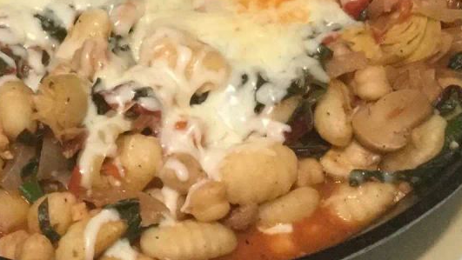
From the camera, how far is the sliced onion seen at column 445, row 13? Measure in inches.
21.5 inches

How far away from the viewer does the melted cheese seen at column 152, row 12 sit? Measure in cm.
54.7 centimetres

